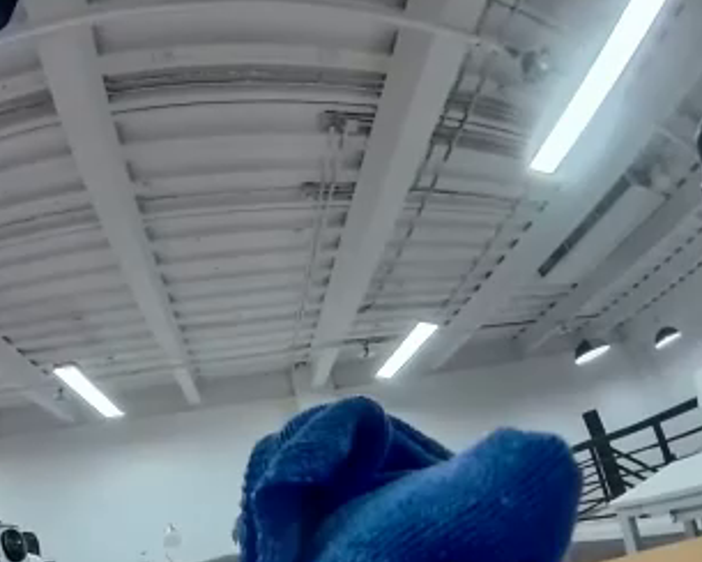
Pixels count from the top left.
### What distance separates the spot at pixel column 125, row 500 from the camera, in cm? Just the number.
275

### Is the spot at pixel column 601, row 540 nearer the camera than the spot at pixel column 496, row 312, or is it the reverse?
spot at pixel column 601, row 540

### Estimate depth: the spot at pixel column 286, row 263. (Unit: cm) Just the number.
279

